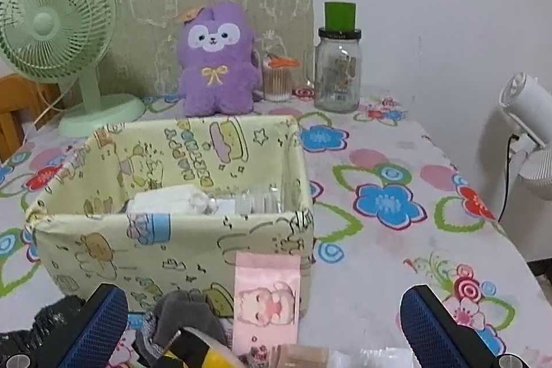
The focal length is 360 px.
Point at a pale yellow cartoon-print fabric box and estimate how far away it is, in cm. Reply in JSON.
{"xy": [128, 251], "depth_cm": 21.4}
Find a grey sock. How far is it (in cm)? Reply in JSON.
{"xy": [186, 314], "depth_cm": 20.8}
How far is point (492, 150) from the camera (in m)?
0.792
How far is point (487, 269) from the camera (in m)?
0.282
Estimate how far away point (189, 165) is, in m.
0.348
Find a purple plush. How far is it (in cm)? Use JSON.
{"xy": [216, 59], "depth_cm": 56.5}
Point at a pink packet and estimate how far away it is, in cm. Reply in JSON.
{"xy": [269, 297], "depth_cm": 21.1}
